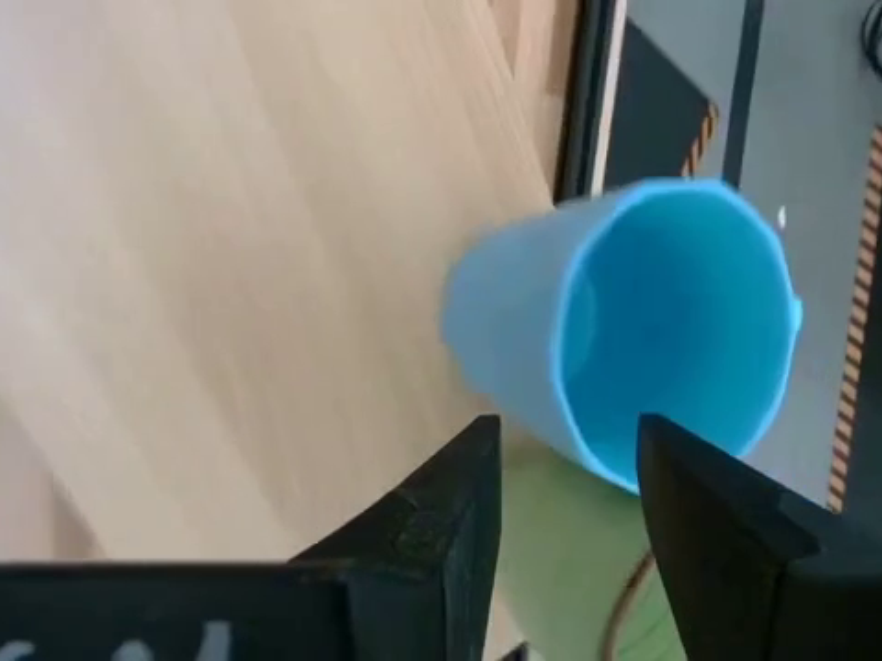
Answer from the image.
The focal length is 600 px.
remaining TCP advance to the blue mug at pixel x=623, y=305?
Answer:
I'd say 13.2 cm.
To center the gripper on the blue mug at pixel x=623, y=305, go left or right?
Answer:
Pretty sure it's right.
